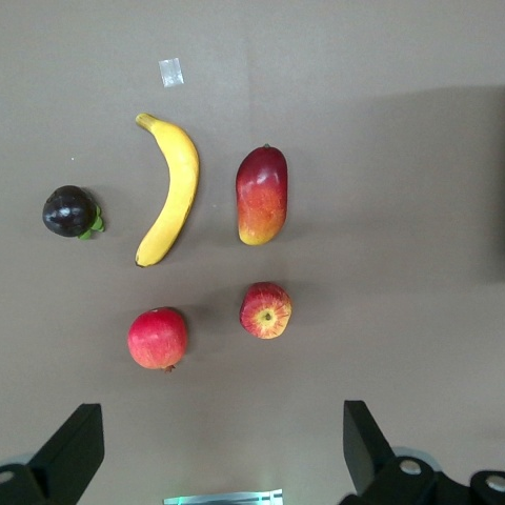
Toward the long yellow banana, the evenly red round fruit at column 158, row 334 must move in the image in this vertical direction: up.
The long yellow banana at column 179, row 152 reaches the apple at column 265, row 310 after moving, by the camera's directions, 10.4 cm to the right, 19.3 cm down and 3.0 cm forward.
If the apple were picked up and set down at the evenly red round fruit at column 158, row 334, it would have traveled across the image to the left.
